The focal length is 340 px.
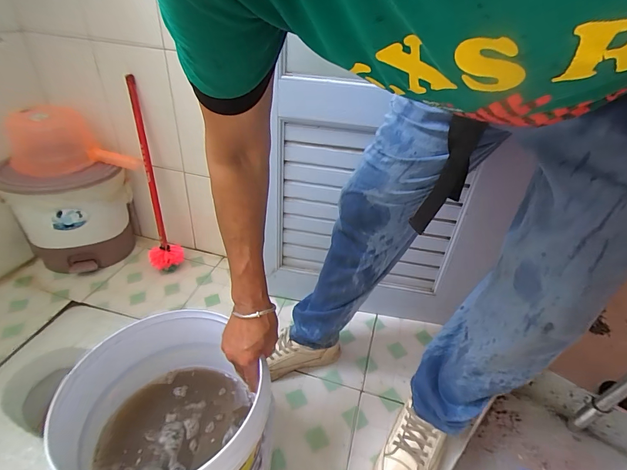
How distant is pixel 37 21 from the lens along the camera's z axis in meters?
0.748

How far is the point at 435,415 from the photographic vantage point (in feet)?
1.828

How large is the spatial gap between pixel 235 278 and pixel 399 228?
0.253 meters

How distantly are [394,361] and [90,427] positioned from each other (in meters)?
0.585

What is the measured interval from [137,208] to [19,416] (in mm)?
547

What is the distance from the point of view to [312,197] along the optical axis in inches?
30.22

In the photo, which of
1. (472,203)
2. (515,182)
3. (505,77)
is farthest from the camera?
(472,203)

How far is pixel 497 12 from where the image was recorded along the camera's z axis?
0.499 ft

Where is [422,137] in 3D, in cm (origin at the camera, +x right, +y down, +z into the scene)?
(14.6, -13.1, 45.2)

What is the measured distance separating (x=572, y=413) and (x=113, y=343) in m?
0.733

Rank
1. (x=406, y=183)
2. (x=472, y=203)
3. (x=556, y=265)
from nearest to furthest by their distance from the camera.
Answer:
(x=556, y=265), (x=406, y=183), (x=472, y=203)

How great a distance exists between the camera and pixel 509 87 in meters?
0.192

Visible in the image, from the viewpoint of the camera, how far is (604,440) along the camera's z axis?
21.20 inches

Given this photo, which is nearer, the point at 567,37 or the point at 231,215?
the point at 567,37

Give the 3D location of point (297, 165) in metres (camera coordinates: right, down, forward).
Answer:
(-0.035, -0.149, 0.718)

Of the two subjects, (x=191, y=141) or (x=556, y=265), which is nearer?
(x=556, y=265)

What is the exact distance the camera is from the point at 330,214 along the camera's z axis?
2.618ft

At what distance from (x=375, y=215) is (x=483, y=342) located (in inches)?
8.93

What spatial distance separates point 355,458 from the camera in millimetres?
606

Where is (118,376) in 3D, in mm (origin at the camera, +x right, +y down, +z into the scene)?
(-291, 212, 503)

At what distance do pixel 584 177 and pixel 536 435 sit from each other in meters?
0.453

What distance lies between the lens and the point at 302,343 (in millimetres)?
698

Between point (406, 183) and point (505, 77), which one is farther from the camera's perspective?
point (406, 183)
